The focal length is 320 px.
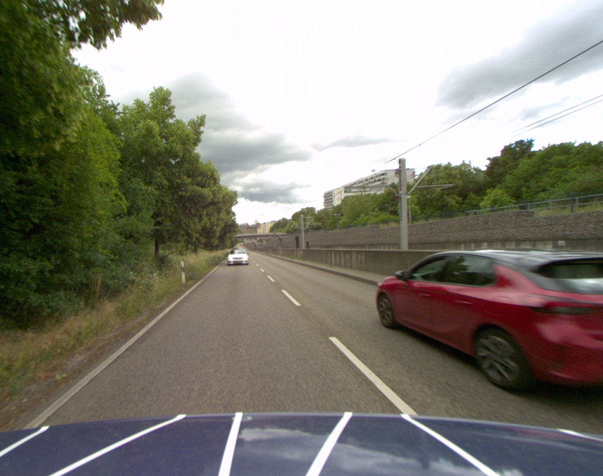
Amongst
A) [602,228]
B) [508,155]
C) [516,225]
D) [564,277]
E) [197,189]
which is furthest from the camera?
[508,155]

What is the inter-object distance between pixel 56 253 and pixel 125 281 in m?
2.42

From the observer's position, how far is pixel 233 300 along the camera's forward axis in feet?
32.2

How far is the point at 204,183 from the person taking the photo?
650 inches

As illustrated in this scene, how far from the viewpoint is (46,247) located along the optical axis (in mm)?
5020

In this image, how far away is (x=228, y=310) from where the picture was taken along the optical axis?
836 centimetres

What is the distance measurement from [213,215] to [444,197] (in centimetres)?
3947

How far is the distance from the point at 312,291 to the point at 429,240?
64.4 ft

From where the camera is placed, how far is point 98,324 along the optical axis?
236 inches

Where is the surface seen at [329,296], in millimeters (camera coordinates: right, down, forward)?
(746, 1873, 10561)

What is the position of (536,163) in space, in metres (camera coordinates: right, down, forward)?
(29.06, -9.43, 48.96)

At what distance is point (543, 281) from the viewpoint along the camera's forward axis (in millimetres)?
3404

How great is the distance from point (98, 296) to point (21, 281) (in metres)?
2.50

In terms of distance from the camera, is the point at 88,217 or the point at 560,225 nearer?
the point at 88,217

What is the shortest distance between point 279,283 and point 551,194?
38.2 meters

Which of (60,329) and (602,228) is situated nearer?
(60,329)

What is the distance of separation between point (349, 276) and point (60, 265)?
38.9ft

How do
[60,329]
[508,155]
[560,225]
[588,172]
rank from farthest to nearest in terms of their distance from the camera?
[508,155] > [588,172] > [560,225] > [60,329]

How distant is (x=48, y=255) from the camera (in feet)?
18.3

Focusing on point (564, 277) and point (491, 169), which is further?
point (491, 169)

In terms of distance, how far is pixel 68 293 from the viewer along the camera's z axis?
6.13 m

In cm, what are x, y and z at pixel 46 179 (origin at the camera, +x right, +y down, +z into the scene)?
(-485, -113, 535)

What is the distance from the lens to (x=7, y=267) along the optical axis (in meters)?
4.57
